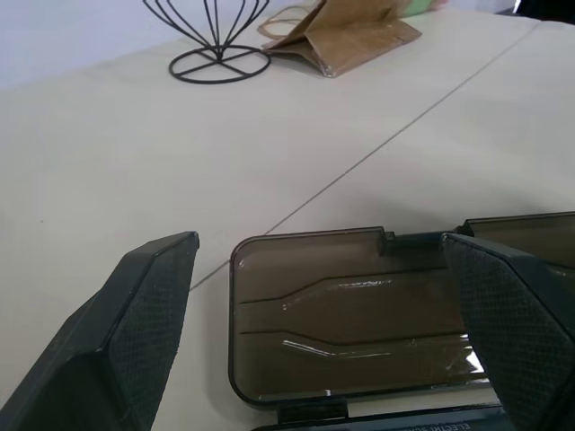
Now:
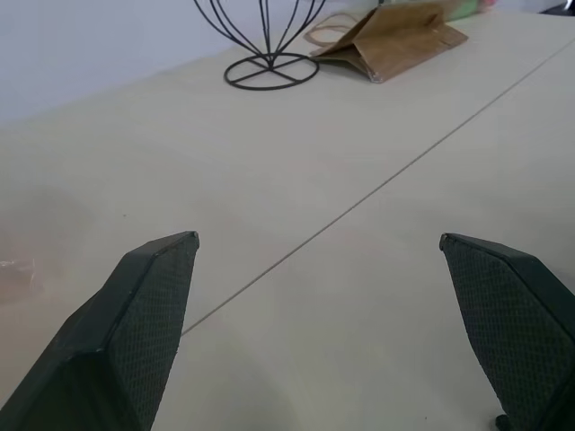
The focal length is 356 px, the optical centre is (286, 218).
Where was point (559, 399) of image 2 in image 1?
on the gripper
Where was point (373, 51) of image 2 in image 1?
[325, 44]
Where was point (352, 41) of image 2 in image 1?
[304, 34]
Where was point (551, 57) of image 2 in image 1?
[500, 55]
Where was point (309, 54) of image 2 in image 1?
[261, 47]
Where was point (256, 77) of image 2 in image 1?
[203, 70]
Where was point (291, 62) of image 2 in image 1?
[241, 55]
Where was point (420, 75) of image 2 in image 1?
[374, 70]
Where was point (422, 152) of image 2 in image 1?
[375, 149]
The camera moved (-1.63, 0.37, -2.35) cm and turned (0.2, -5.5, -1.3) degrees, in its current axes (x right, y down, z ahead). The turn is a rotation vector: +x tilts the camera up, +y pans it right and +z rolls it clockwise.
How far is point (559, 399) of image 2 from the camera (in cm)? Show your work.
In image 1: it moves with the camera, so can't triangulate
Estimated depth ≈ 5.8 cm
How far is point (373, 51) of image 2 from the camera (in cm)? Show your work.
In image 1: (325, 44)
Lens distortion: small
Corrected for the turn = (325, 44) rotated by (-0.2, 5.5, 1.3) degrees = (364, 44)
Disparity in x = 364 − 373 = -9 px, too small to triangulate
Estimated depth ≈ 43.1 cm
